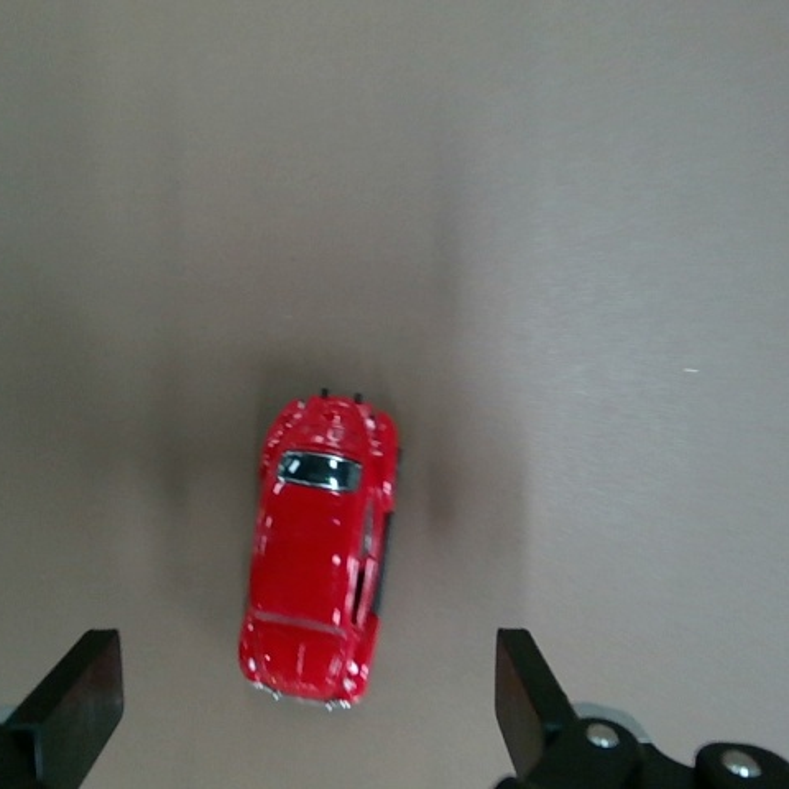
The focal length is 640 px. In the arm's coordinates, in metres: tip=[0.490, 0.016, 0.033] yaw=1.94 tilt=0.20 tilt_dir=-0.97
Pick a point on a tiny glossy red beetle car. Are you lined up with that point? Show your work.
Tiny glossy red beetle car: at (332, 451)
Where the gripper would land: (310, 642)
Error right in the image: about 0.008 m
Error up in the image: about 0.051 m
Image right, in the arm's axes = (cos(yaw), sin(yaw)) = (cos(1.94), sin(1.94)) = (-0.361, 0.933)
Image up, in the arm's axes = (-sin(yaw), cos(yaw)) = (-0.933, -0.361)
Move = error right * image right + error up * image up = 0.008 * (-0.361, 0.933) + 0.051 * (-0.933, -0.361) = (-0.050, -0.011) m
New position = tip + move = (0.490, 0.016) + (-0.050, -0.011) = (0.440, 0.005) m
Length of the move = sqrt((-0.050)^2 + (-0.011)^2) = 0.051 m
Lined up (within 0.02 m)? 0.051 >= 0.02, so no
